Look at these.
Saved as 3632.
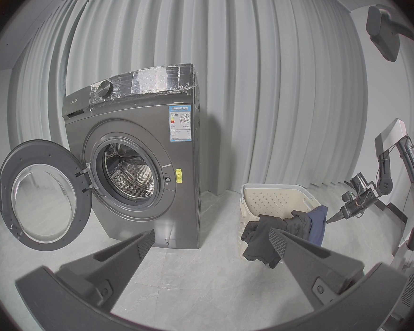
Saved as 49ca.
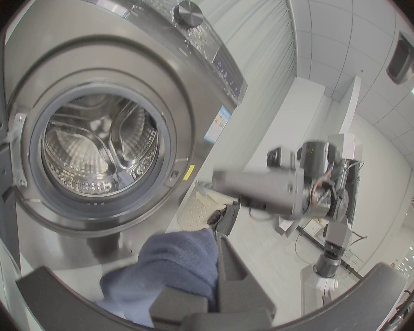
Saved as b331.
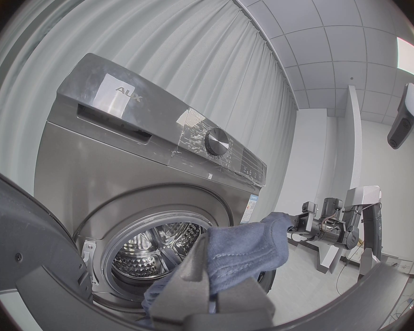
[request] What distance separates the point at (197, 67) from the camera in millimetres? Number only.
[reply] 786
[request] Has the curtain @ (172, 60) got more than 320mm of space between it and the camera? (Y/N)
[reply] Y.
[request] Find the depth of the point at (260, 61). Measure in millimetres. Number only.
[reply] 1258
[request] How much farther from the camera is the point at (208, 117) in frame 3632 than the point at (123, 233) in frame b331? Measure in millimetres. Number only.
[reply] 753
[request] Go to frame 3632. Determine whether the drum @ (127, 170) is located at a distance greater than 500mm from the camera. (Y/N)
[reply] Y.
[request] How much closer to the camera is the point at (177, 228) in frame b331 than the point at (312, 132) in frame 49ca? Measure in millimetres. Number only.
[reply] 1342
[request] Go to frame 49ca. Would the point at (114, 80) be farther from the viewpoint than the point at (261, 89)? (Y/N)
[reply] N.
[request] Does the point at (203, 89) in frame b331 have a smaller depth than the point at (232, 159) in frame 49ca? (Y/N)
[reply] Y.
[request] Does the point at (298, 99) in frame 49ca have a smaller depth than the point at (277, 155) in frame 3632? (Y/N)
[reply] N.
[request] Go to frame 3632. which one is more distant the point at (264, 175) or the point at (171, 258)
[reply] point at (264, 175)
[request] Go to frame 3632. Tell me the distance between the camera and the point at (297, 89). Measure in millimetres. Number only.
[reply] 782
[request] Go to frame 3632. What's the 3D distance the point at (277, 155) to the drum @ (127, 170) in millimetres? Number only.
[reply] 1240
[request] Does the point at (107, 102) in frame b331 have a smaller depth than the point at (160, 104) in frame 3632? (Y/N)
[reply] Y.
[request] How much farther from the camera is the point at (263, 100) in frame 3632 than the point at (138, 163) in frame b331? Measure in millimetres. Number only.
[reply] 685
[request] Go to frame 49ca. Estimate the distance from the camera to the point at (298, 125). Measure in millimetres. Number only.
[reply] 2029
